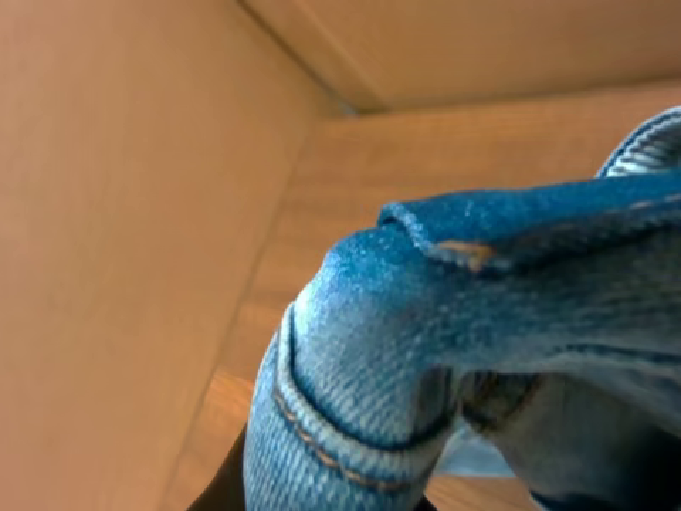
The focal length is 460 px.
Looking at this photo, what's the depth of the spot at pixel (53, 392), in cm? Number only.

45

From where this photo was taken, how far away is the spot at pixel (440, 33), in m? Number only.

0.46

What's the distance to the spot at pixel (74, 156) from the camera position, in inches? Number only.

18

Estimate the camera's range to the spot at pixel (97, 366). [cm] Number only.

48

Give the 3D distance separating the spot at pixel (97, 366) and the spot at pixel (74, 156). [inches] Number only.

9

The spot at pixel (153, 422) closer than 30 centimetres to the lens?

no

